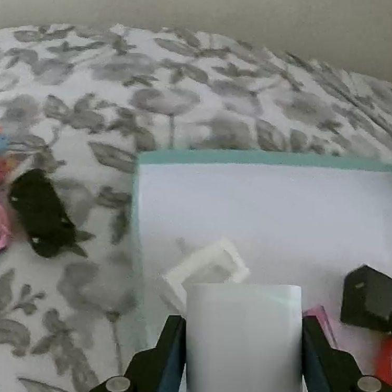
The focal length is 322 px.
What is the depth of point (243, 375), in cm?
10.3
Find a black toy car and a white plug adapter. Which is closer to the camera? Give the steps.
Black toy car: pixel (42, 212), depth ≈ 19.7 cm
White plug adapter: pixel (243, 344), depth ≈ 10.6 cm
Comparison: 10.6 < 19.7
Answer: white plug adapter
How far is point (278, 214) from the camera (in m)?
0.271
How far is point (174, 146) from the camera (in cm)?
27.1
